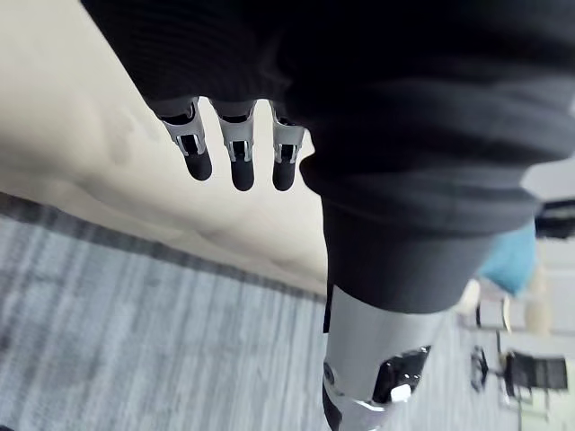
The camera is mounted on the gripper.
larger camera distance pixel x=93, y=283 or pixel x=396, y=327 = Pixel x=93, y=283
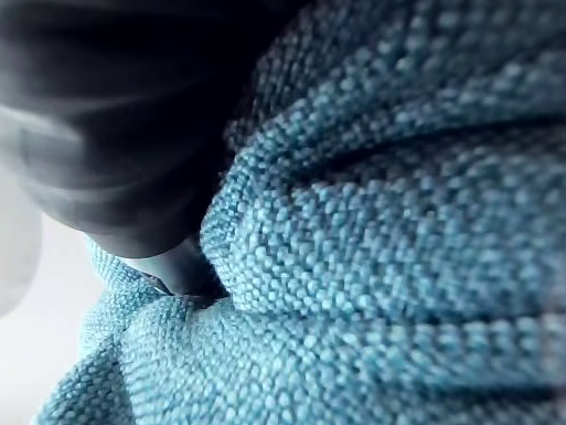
larger camera distance pixel x=10, y=49 or pixel x=199, y=323 = Pixel x=199, y=323
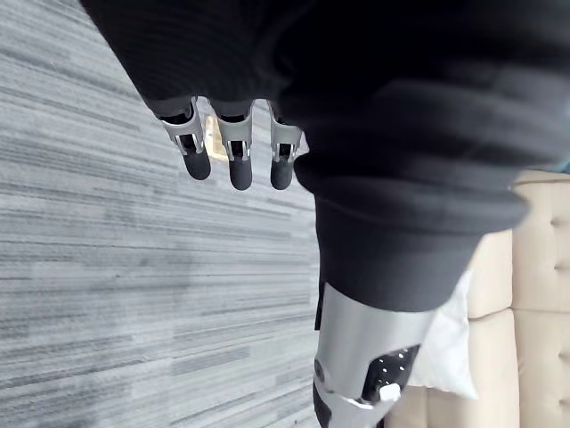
larger camera distance pixel x=330, y=259 or pixel x=431, y=371 = Pixel x=431, y=371
